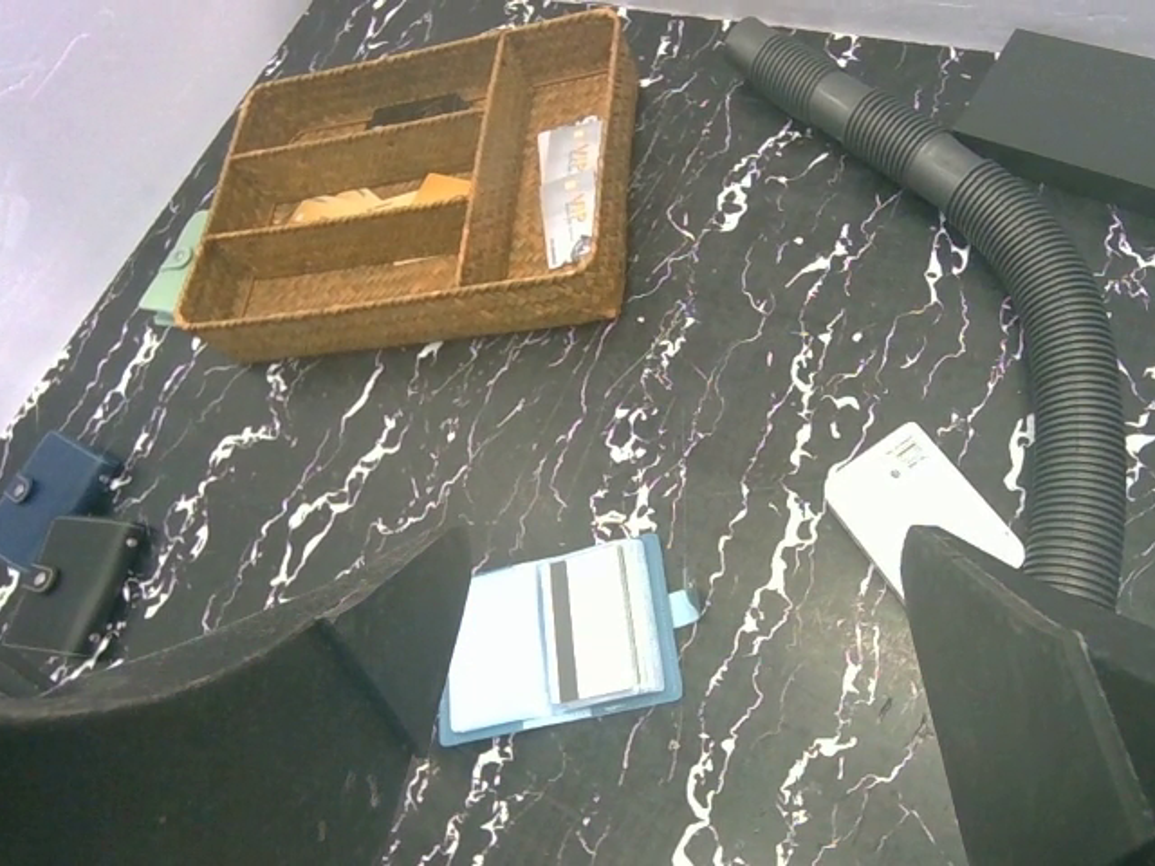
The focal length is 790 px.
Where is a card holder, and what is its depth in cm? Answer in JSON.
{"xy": [58, 486], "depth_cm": 62.5}
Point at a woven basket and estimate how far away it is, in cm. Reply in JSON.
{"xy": [430, 271], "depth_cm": 63.8}
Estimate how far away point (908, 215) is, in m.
0.547
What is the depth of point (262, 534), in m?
0.583
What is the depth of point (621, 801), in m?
0.447
